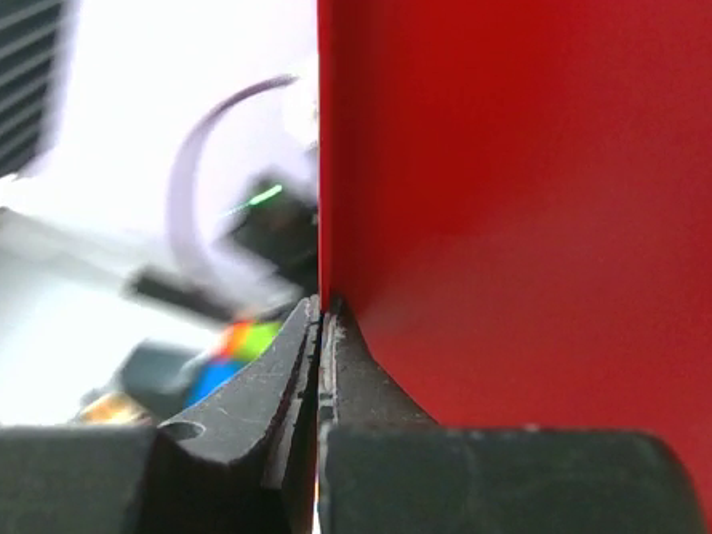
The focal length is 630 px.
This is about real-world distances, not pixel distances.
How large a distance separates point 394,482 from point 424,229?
0.116m

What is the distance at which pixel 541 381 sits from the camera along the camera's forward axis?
0.549 feet

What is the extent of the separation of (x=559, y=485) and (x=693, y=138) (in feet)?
0.428

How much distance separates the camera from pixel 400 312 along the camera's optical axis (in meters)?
0.156

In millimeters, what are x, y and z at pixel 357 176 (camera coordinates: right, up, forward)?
(0, 20, 140)

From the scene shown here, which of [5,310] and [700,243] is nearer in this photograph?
[700,243]

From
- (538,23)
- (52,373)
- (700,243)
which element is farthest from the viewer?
(52,373)

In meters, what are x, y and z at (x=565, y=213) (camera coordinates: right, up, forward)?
(0.048, 0.012, 0.145)

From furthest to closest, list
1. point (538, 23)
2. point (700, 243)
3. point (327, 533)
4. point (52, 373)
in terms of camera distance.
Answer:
point (52, 373), point (700, 243), point (538, 23), point (327, 533)

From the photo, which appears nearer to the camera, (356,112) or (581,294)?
(356,112)

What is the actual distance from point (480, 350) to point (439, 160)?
53 millimetres

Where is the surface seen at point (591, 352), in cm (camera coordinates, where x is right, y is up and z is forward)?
(6.0, -2.2, 16.3)

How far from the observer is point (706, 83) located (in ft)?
0.439

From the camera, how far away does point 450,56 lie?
13.0cm

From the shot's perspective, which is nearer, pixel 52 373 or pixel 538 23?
pixel 538 23

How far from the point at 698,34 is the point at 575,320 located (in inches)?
2.79

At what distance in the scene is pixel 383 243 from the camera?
147 mm

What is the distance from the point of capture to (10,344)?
2450 mm

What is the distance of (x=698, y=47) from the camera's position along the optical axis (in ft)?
0.429

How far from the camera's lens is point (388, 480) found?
0.033 metres

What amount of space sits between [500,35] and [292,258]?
0.341 m

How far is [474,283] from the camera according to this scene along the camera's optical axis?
0.154 metres

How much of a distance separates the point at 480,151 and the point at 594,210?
0.031 m
